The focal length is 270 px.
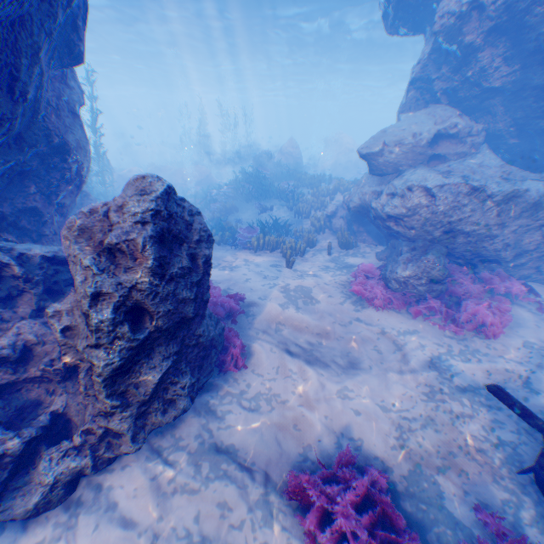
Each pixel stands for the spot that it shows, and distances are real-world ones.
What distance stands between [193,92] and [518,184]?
6071 cm

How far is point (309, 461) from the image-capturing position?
4641 mm

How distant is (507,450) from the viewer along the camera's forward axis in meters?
4.86

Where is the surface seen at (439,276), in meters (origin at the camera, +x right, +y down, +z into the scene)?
(4.88, 0.14, 7.95)

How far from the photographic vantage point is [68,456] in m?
3.73

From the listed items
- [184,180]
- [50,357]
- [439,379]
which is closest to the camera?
[50,357]

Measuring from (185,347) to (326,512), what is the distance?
10.7 feet

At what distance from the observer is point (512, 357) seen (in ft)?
22.1

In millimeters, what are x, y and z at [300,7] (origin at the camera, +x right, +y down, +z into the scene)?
(1976, -18374, 18875)

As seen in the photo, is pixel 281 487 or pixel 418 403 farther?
pixel 418 403

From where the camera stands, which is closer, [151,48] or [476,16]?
[476,16]

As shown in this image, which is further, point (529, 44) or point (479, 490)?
point (529, 44)

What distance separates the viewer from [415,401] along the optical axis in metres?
5.71

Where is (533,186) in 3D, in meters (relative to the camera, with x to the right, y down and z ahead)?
(7.51, -2.46, 7.82)

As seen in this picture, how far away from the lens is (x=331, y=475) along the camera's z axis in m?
4.29

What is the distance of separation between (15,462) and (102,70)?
172ft

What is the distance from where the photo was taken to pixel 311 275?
31.4ft

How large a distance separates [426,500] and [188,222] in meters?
5.66

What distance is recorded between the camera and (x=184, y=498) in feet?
13.0

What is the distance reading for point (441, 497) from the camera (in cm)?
423

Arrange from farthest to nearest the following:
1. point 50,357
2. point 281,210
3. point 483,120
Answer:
point 281,210 > point 483,120 > point 50,357

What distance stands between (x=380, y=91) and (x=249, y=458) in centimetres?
5606

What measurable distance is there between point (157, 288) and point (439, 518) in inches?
208
